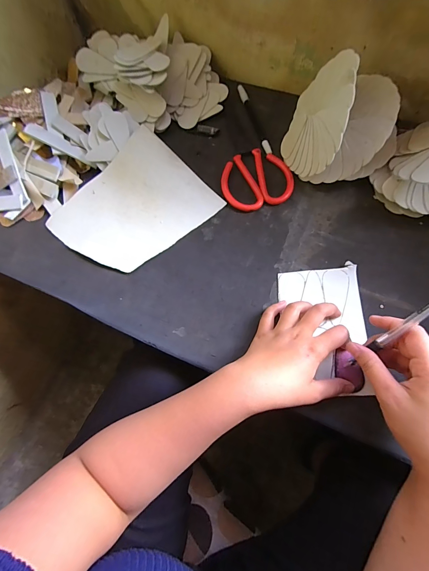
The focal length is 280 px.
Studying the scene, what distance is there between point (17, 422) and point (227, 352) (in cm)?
71.6

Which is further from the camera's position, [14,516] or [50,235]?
[50,235]

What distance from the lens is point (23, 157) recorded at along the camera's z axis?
0.417 meters

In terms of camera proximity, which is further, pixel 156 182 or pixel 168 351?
pixel 156 182

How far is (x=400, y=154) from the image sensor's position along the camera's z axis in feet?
1.217

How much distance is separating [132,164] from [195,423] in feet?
1.164

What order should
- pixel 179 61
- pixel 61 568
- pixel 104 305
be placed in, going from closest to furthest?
pixel 61 568, pixel 104 305, pixel 179 61

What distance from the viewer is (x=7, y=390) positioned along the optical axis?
0.660 m

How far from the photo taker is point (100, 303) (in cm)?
34.4

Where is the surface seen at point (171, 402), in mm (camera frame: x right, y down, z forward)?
(-45, 123, 297)

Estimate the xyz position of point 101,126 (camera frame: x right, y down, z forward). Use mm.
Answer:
(-164, -232, 413)

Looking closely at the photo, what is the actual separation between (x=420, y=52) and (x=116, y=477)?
0.597 metres

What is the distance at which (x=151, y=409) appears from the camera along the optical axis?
0.303 m

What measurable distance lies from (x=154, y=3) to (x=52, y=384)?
0.858 m

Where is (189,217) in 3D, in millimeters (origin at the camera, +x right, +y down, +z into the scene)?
(-35, -94, 393)

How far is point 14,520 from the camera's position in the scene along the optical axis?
21.4 centimetres

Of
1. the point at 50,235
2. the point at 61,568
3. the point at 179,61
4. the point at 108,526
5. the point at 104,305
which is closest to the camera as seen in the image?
the point at 61,568

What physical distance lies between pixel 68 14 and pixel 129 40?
14.7cm

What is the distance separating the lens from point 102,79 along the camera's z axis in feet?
1.458

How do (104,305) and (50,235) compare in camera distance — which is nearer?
(104,305)

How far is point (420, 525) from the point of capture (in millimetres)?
226

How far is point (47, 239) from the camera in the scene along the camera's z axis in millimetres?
388

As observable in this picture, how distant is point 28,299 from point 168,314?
17.68 inches
